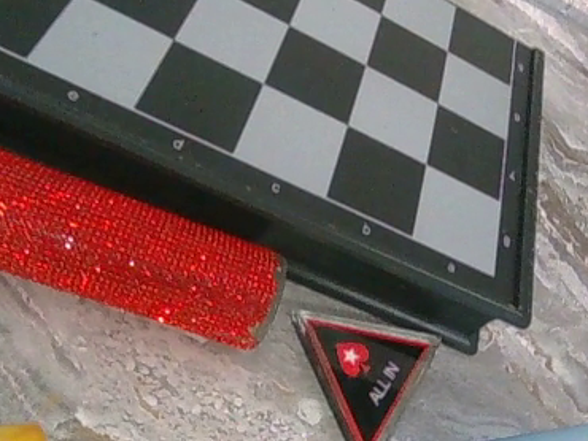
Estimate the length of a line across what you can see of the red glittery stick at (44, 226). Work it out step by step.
Physical span: about 3.6 cm
Edges: (25, 277), (65, 173)
Apparent span = sqrt((65 - 25)^2 + (277 - 173)^2) = 111 px
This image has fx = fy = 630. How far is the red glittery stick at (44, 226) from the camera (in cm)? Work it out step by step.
Depth = focal length * physical span / apparent span = 630 * 3.6 / 111 = 20.4 cm
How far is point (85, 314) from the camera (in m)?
0.227
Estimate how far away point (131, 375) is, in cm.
22.4
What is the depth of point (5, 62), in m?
0.215
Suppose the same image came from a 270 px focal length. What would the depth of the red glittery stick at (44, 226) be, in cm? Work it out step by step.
Depth = focal length * physical span / apparent span = 270 * 3.6 / 111 = 8.8 cm
